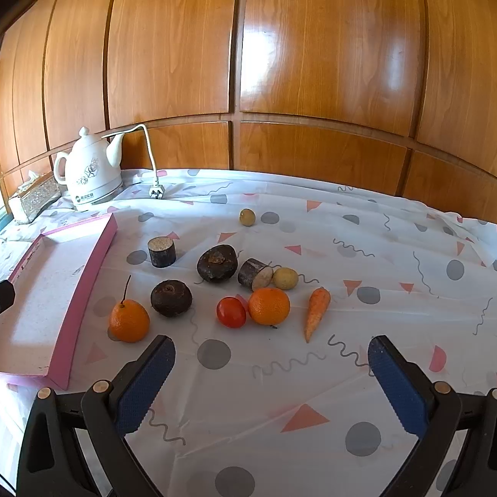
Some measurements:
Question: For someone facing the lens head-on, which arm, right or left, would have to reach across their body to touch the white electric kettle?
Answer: Left

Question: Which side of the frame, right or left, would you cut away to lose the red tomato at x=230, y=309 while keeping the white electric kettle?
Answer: Right

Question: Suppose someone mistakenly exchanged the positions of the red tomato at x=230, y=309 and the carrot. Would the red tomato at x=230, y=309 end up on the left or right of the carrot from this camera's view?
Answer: Right

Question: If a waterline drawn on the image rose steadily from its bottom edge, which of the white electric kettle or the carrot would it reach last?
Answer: The white electric kettle

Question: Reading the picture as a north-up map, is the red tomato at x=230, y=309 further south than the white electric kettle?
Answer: Yes

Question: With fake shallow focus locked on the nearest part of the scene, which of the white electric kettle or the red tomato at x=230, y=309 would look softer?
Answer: The white electric kettle

